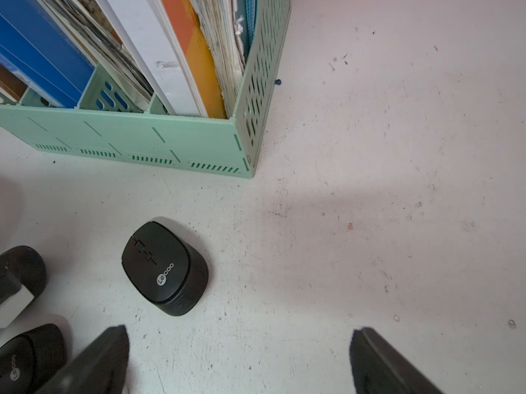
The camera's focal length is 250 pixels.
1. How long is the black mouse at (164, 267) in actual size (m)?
0.092 metres.
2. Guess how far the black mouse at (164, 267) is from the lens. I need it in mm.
230 millimetres.
